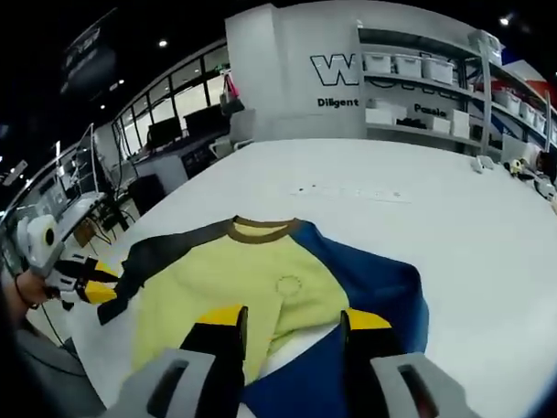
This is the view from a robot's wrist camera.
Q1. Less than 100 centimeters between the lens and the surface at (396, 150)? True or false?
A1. true

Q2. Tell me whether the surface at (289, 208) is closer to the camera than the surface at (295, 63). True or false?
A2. true

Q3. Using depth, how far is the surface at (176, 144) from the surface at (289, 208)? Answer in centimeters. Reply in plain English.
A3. The surface at (289, 208) lies at a distance from the surface at (176, 144) of about 238.7 centimeters.

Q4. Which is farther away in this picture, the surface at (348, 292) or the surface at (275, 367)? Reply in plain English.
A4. Comparing how far the surface at (348, 292) and the surface at (275, 367) are from the camera, the farther is the surface at (348, 292).

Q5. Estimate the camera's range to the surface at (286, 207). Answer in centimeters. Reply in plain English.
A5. The surface at (286, 207) lies at roughly 40.3 centimeters from the camera.

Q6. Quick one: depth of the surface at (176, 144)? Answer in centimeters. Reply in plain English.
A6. The distance from the camera to the surface at (176, 144) is 216.9 centimeters.

